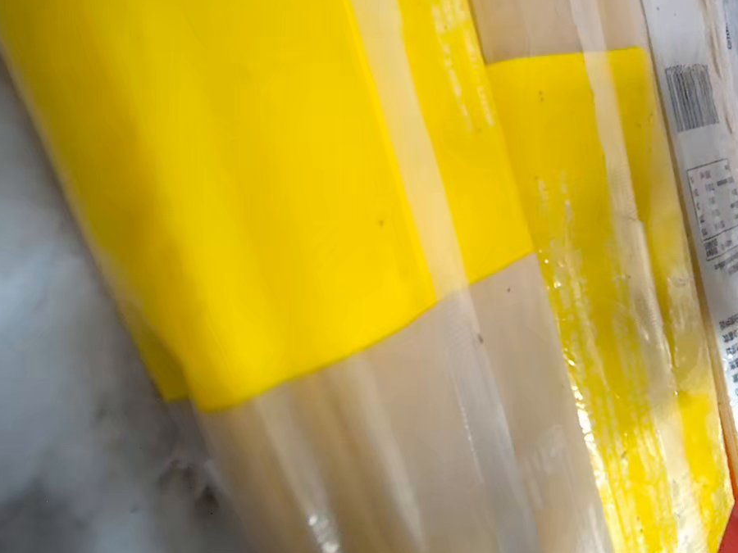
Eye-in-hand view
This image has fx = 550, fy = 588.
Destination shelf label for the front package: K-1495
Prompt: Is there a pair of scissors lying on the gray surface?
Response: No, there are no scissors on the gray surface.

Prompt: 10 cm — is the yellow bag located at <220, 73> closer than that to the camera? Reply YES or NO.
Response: YES

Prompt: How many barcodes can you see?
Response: There is one barcode in view.

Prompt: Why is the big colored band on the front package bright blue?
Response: It's yellow, not blue.

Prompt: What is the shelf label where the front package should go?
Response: K-1495

